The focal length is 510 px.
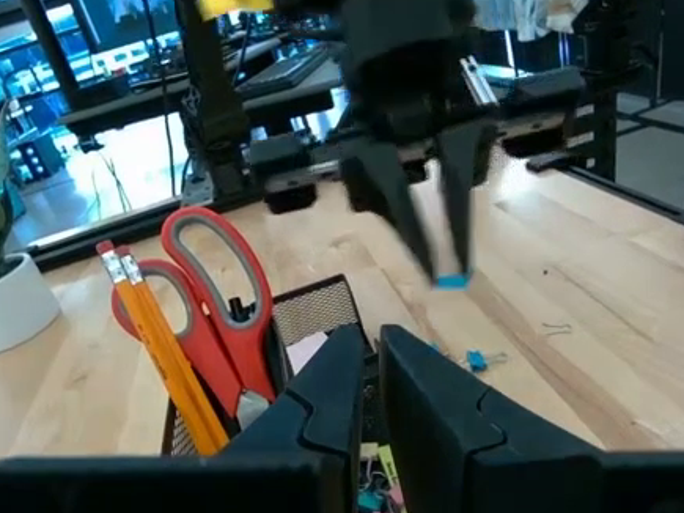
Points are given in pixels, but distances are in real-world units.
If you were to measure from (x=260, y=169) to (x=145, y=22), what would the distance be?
3.972ft

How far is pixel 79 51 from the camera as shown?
49.14 inches

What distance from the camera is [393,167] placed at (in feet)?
0.85

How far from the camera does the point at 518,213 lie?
1.682ft

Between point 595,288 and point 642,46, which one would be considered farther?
point 642,46

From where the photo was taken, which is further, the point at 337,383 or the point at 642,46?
the point at 642,46

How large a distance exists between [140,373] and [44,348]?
0.530 ft

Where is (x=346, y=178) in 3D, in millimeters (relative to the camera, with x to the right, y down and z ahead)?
(2, -42, 277)

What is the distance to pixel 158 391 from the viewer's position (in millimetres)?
405

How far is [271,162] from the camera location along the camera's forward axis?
28.0cm

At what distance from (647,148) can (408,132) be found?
2.66 meters

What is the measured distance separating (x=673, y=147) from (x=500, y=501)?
285.8 centimetres

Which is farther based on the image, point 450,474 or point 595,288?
point 595,288

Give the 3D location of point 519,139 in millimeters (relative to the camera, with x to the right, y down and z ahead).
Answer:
(100, -67, 293)

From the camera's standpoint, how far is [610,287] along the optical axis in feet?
1.24

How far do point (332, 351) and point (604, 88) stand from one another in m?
0.84

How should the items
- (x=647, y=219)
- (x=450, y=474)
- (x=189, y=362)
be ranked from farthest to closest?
1. (x=647, y=219)
2. (x=189, y=362)
3. (x=450, y=474)

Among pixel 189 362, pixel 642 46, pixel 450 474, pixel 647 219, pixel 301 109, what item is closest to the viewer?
pixel 450 474

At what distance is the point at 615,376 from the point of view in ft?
1.00

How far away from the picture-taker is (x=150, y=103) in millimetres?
1263

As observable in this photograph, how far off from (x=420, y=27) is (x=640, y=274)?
0.857ft

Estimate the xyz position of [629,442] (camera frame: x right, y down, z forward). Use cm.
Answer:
(14.7, 9.6, 26.7)

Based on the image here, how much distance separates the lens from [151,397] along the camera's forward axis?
0.40 m
